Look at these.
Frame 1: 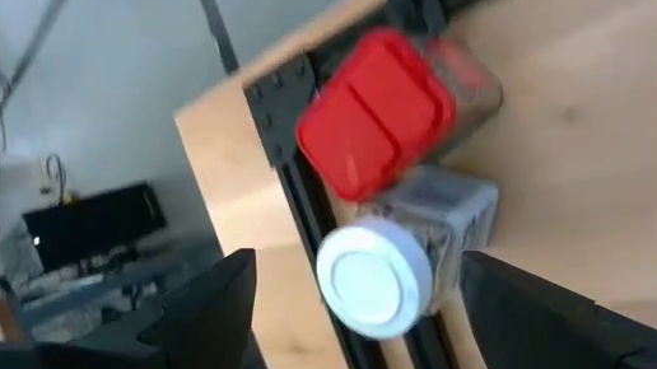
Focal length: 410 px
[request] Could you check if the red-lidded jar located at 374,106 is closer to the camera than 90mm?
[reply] no
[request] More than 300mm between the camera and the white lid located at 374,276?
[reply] no
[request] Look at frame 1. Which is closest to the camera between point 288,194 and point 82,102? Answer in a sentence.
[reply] That would be point 288,194.
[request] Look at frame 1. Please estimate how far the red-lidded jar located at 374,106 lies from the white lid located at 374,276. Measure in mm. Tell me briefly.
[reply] 65mm or so.
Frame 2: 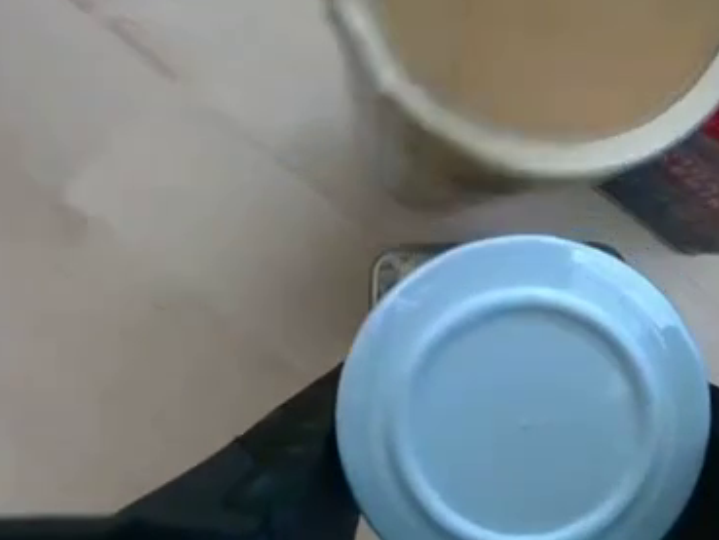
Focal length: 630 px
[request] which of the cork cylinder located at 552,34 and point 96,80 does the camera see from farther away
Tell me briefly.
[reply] Probably point 96,80.
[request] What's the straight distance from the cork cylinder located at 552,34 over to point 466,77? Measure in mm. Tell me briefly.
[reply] About 13mm apart.
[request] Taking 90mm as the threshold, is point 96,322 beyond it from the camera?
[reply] yes
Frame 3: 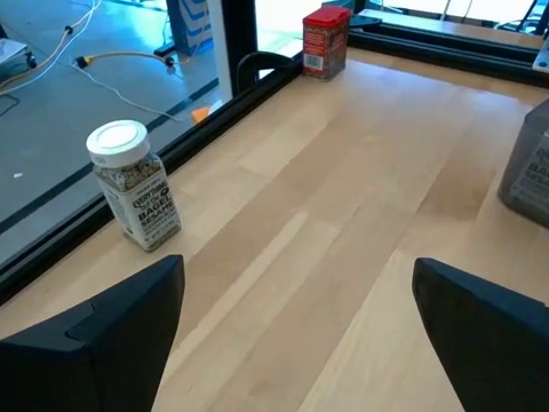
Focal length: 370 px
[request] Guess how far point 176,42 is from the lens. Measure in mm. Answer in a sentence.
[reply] It's about 2728mm away.
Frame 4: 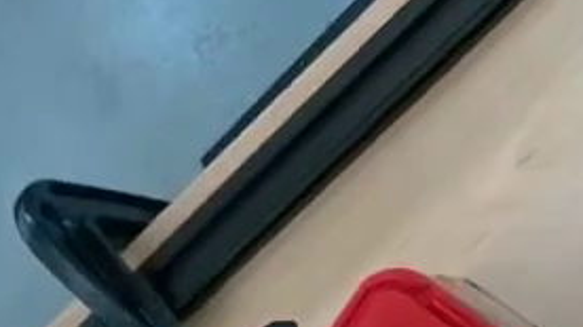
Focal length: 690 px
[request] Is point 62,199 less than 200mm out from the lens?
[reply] no
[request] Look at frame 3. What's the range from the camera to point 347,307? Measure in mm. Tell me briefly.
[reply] 285mm.
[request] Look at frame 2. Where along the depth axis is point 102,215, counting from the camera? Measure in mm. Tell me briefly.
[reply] Around 195mm.
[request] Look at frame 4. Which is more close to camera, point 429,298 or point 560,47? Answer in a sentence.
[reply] It looks like point 429,298 is nearer.
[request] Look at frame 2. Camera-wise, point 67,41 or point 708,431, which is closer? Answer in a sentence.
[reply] Point 708,431 sits closer.
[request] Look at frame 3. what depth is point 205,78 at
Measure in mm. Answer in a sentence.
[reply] It's 2464mm away.
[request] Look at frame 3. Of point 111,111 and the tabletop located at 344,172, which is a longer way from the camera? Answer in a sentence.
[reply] Point 111,111 is the farther one.
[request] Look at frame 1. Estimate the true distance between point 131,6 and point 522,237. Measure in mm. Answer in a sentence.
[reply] I get 1876mm.
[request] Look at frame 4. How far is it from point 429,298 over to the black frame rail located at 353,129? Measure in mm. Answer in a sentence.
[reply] I get 97mm.
